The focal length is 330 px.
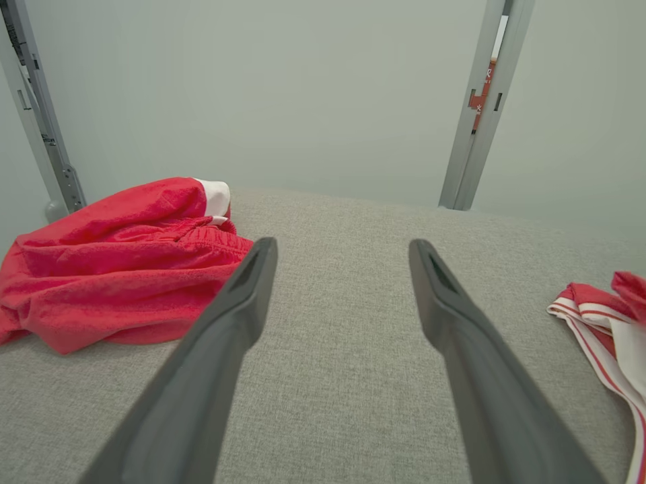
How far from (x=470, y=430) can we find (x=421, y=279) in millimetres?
39

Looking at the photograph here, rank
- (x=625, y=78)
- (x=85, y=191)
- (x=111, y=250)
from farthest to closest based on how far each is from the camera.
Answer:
(x=85, y=191) > (x=625, y=78) > (x=111, y=250)

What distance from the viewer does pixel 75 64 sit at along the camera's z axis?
2.362 feet

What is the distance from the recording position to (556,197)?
71.1 centimetres

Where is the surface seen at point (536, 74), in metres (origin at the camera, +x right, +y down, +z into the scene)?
(0.409, -0.320, 0.594)

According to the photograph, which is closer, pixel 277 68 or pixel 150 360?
pixel 150 360

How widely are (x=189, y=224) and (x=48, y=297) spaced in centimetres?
12.5

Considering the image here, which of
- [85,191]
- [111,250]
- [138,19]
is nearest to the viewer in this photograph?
[111,250]

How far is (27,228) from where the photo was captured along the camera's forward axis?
0.624 meters

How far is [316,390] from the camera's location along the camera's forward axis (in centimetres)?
21.7

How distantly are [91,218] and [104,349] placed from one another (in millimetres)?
105

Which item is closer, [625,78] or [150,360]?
[150,360]

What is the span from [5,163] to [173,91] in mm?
344

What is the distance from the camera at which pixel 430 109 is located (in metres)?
0.659

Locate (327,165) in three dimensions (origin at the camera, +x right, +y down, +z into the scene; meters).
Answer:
(0.011, -0.180, 0.758)

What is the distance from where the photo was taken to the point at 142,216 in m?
0.286

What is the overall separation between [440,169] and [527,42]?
0.921ft

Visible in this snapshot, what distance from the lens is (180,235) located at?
0.282 m

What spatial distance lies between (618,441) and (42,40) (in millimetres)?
1126

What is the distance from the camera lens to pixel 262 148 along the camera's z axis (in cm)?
76.2

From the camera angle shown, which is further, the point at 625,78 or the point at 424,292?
the point at 625,78

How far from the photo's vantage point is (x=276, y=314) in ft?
0.874

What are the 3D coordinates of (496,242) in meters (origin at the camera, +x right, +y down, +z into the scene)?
(0.203, 0.001, 0.377)
